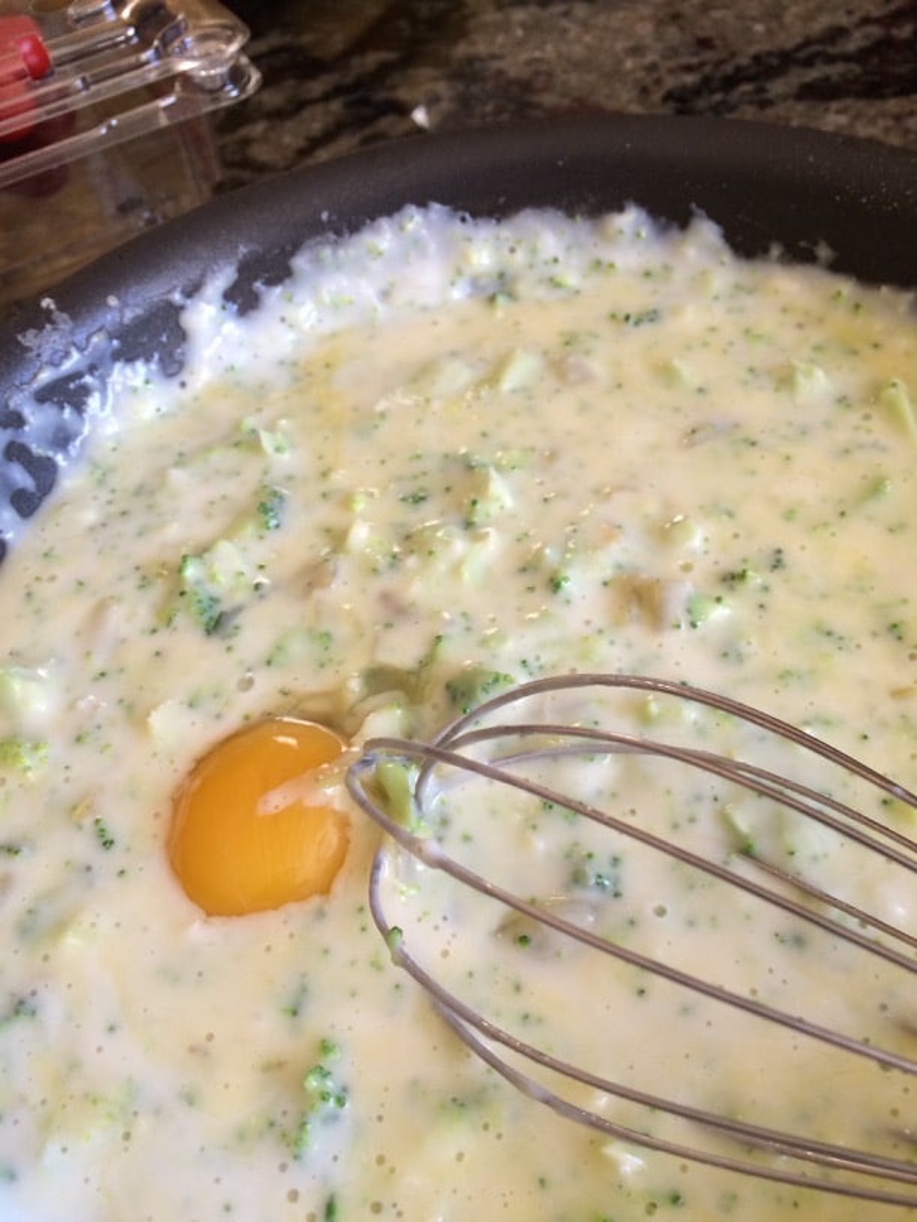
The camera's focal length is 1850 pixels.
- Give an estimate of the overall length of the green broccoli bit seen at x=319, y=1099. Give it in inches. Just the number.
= 0.8
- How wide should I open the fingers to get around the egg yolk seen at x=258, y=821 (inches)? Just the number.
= 1.5
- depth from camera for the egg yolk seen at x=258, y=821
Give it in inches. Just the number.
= 13.0
